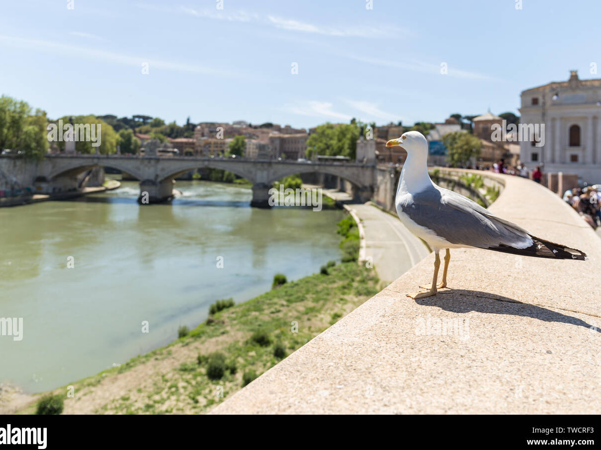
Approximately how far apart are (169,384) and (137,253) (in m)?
15.4

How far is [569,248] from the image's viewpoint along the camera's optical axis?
2.99 meters

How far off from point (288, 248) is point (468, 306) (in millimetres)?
23821

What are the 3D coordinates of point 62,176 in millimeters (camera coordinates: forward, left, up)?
(52629, 25519, 5246)

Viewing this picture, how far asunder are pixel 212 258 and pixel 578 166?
2877 centimetres

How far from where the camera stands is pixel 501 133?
77.0 m

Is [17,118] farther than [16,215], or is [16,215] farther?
[17,118]

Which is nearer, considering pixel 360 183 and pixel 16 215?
pixel 16 215

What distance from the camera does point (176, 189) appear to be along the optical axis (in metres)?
61.2

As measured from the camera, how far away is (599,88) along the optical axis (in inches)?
1463

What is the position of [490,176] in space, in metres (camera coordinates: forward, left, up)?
(18.33, -7.03, 1.81)

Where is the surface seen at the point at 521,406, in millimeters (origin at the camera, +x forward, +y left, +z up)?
(1912, -849, -702)

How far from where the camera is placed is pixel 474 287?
12.1 feet

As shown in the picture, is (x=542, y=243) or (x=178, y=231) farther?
(x=178, y=231)

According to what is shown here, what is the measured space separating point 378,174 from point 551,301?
4516 cm

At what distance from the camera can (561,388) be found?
207 cm

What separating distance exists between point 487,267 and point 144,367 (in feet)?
26.1

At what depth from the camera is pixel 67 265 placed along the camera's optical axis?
2036cm

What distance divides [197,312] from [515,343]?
1327cm

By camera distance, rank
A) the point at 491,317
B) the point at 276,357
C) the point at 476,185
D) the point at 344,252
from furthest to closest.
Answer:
the point at 344,252
the point at 476,185
the point at 276,357
the point at 491,317

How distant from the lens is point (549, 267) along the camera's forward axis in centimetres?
448

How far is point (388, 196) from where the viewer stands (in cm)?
4041

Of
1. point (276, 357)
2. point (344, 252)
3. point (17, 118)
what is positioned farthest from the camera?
point (17, 118)
